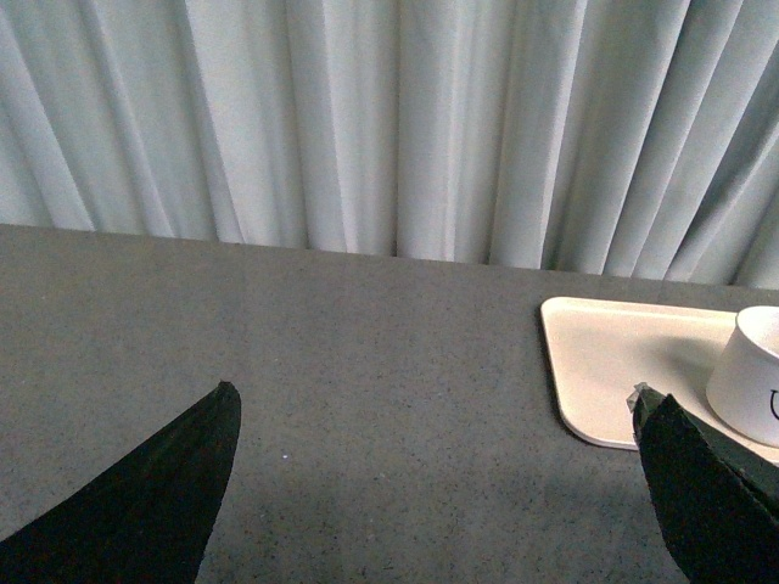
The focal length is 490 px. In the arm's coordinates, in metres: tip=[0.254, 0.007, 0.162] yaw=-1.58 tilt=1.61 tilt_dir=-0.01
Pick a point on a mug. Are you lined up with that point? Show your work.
Mug: at (743, 388)
Spot straight below the gripper: below the picture
Error right in the picture ≈ 0.281 m
Error up in the picture ≈ 0.229 m
Picture right, in the arm's axes = (cos(yaw), sin(yaw)) = (cos(-1.58), sin(-1.58)) = (-0.009, -1.000)
Picture up, in the arm's axes = (-sin(yaw), cos(yaw)) = (1.000, -0.009)
Move = error right · picture right + error up · picture up = 0.281 · (-0.009, -1.000) + 0.229 · (1.000, -0.009) = (0.226, -0.283) m
New position = tip + move = (0.254, 0.007) + (0.226, -0.283) = (0.480, -0.276) m
Distance to move = √(0.226² + (-0.283)²) = 0.362 m
Lined up (within 0.02 m)? 0.362 ≥ 0.02, so no
